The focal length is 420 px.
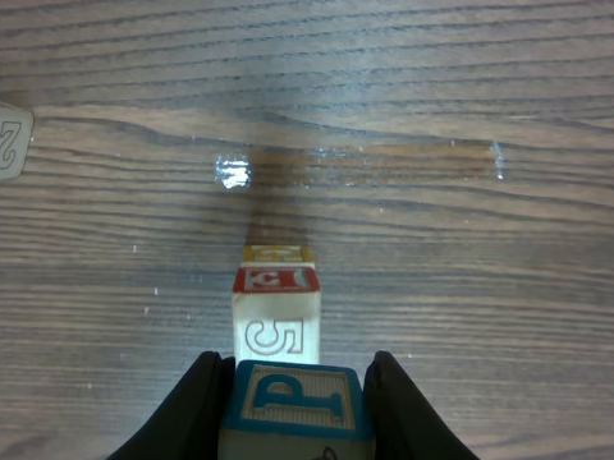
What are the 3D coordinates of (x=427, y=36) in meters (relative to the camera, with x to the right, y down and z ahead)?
(0.052, -0.083, 0.181)

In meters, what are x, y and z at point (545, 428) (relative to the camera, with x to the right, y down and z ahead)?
(0.127, 0.106, 0.226)

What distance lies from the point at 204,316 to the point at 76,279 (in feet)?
0.20

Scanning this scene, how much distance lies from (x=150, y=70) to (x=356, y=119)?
0.09m

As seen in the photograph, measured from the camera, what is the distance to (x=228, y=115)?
7.13 inches

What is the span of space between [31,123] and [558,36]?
0.23 metres

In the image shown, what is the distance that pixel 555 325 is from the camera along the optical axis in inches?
8.43

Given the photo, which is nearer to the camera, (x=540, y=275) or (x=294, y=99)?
(x=294, y=99)

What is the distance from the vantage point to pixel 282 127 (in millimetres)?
184

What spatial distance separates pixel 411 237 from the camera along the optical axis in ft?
0.65

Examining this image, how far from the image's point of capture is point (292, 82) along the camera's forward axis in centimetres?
18.0

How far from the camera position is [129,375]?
202 millimetres

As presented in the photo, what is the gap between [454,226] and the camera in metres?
0.20

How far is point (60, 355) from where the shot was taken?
197 mm

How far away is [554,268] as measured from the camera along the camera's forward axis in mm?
208

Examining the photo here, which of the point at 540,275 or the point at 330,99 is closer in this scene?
the point at 330,99

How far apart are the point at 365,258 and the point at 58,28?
0.17 m

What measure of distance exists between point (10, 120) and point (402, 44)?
0.17 m

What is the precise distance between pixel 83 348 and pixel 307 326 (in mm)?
126

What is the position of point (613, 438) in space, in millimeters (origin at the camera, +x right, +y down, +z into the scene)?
(165, 113, 230)
